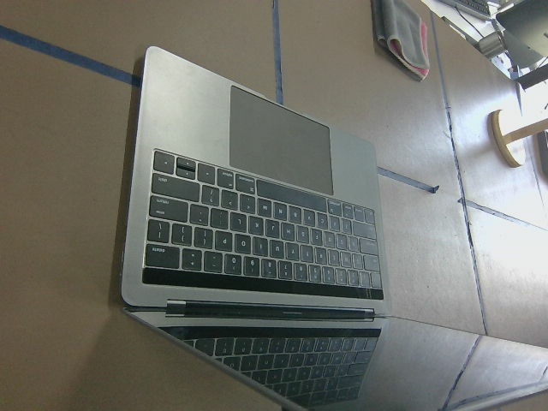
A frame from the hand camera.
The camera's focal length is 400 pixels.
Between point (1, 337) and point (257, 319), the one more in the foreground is point (1, 337).
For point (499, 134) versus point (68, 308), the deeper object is point (499, 134).
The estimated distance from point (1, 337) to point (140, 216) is 0.111m.
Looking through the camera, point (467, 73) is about 0.833m away.
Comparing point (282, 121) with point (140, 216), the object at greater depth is point (282, 121).
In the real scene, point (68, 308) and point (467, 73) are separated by 0.861m, point to point.
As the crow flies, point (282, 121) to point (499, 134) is 0.633m.
